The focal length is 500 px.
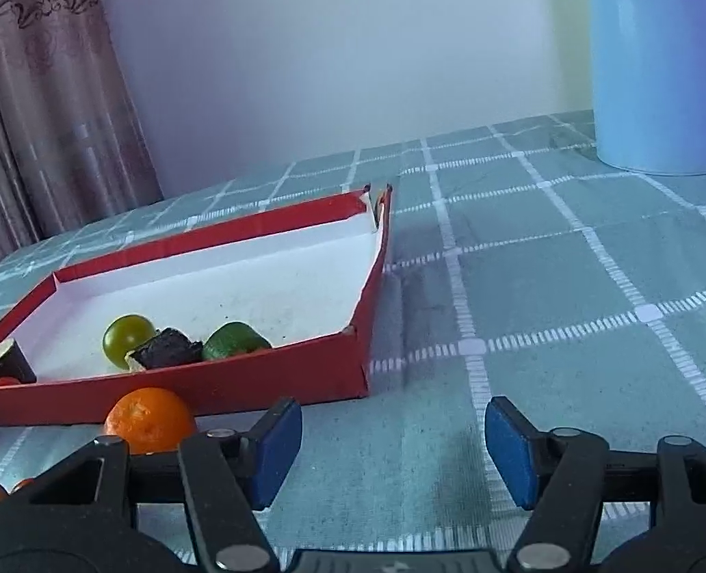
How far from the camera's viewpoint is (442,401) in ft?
0.688

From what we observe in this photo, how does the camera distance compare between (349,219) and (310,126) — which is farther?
(310,126)

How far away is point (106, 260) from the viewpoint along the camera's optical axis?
0.426 metres

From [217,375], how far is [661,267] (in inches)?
9.54

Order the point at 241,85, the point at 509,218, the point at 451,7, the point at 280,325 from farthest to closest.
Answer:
the point at 241,85 → the point at 451,7 → the point at 509,218 → the point at 280,325

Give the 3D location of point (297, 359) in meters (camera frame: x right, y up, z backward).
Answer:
(-0.024, -0.031, -0.218)

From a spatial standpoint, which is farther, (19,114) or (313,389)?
(19,114)

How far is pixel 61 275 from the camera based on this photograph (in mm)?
434

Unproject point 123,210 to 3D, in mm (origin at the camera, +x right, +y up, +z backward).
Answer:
(-661, 214, -1357)

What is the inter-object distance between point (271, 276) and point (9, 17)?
1.125m

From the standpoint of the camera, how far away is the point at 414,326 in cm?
26.8

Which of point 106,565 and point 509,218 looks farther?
point 509,218

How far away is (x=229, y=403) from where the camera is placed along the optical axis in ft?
0.765

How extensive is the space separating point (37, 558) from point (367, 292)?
8.25 inches

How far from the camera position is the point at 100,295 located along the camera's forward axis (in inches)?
16.83

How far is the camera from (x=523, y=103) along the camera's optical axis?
1.014 meters

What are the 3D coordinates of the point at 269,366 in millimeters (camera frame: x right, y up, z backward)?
(-37, -35, -220)

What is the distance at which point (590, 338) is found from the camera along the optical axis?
8.68 inches

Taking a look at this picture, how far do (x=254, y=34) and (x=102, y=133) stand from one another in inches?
20.63

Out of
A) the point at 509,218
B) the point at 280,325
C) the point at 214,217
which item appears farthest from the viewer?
the point at 214,217

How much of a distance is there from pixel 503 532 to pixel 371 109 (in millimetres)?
1104

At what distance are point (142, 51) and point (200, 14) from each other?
223 mm

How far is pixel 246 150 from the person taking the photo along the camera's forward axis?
129.3 cm
